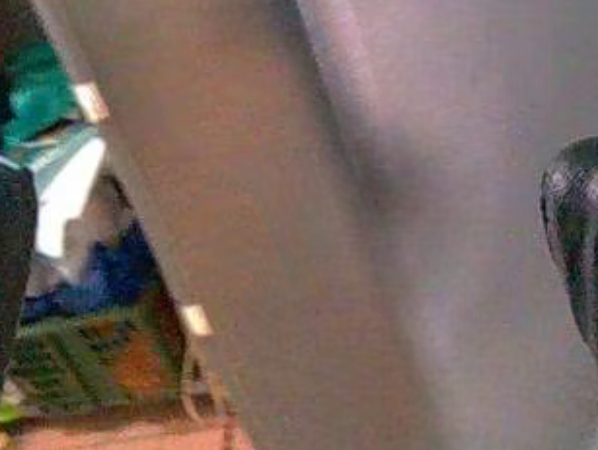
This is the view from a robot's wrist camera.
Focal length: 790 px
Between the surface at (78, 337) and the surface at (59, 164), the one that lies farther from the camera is the surface at (78, 337).
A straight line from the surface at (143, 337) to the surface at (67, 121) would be 29.2 centimeters long.
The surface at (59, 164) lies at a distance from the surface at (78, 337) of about 26.2 centimeters.
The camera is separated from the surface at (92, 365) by 106.9 centimeters.
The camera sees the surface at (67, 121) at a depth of 93.6 centimeters.
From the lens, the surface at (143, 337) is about 101.7 centimeters away.
